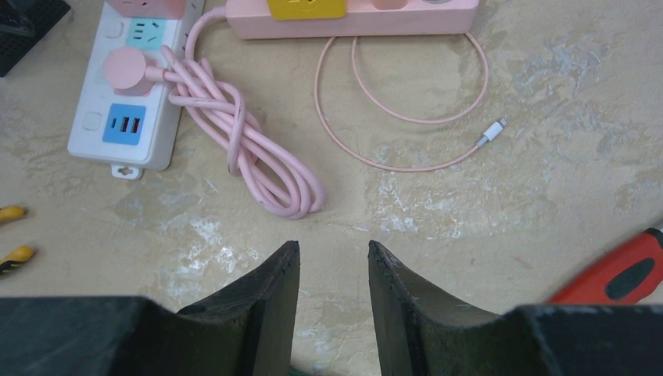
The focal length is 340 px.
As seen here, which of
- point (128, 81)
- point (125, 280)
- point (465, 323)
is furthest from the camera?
point (125, 280)

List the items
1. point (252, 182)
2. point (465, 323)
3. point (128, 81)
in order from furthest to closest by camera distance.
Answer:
point (128, 81)
point (252, 182)
point (465, 323)

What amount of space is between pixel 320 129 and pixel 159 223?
162 millimetres

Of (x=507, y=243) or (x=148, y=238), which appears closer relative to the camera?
(x=507, y=243)

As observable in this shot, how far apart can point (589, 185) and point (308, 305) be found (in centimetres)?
23.5

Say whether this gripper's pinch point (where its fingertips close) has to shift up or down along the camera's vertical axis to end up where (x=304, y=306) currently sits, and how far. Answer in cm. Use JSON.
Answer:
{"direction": "down", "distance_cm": 6.4}

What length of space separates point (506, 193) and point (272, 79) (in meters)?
0.218

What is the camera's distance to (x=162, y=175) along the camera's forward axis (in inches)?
11.87

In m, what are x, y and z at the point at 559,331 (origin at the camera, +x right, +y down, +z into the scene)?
(0.021, 0.013, 0.032)

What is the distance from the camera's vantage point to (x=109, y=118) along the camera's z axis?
0.923ft

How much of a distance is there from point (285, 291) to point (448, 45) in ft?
0.858

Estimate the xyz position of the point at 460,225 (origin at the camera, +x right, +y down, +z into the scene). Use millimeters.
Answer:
(95, 25, 264)

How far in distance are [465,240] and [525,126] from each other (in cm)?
10.3

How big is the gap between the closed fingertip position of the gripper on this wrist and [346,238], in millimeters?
126

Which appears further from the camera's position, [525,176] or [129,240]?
[129,240]

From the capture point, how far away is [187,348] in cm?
4.4

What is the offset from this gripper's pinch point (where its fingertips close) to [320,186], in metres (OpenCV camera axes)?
(-0.011, -0.031, 0.098)

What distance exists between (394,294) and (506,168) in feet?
0.720

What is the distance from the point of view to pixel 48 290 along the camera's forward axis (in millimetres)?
299

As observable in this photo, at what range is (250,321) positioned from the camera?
0.066 metres

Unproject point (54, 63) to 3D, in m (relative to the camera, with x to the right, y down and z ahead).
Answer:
(-0.282, -0.129, 0.334)

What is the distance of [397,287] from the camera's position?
0.091 metres

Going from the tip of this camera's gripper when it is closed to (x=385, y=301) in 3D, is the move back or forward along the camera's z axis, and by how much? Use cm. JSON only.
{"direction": "back", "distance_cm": 5.2}

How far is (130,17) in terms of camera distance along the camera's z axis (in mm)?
293

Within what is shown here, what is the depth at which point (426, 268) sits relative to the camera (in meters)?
0.262

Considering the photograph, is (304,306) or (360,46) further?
(360,46)

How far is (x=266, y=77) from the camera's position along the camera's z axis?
0.302 meters
